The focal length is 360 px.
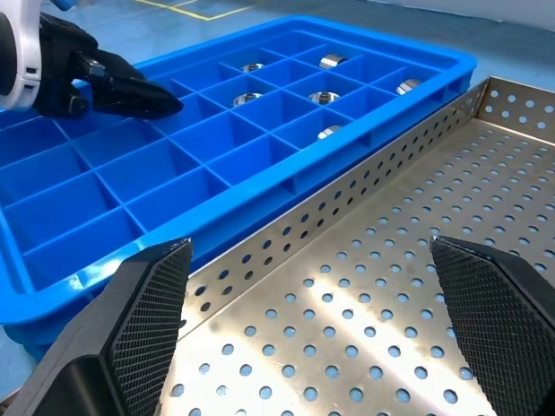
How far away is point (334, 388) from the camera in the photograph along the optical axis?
172 mm

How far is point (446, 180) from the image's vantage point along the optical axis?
0.283 meters

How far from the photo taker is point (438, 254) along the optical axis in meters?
0.100

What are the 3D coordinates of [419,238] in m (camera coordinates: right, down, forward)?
(0.095, 0.021, 0.239)

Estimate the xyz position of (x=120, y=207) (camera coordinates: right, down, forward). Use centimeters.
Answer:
(-9.4, 0.0, 21.0)

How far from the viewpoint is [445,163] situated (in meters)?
0.299

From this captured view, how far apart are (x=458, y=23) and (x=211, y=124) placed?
0.514 meters

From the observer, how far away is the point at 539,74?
1.395 ft

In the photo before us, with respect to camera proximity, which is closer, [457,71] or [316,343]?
[316,343]

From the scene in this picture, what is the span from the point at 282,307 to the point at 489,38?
0.545 meters

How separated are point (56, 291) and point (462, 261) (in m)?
0.152

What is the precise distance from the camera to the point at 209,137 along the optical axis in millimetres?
293

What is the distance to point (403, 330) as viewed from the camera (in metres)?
0.192

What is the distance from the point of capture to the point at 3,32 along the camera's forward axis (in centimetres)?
20.7

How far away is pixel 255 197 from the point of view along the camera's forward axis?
0.196 meters

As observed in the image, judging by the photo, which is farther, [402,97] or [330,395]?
[402,97]

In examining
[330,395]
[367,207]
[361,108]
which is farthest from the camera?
[361,108]

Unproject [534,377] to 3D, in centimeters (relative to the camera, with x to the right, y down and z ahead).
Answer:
(4.7, 3.1, 6.4)

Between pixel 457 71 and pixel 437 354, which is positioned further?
pixel 457 71

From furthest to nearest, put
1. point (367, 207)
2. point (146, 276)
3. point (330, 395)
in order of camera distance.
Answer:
point (367, 207) > point (330, 395) > point (146, 276)

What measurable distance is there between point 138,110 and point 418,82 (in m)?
0.248

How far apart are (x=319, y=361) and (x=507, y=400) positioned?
12.0 cm

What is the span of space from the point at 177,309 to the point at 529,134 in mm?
356
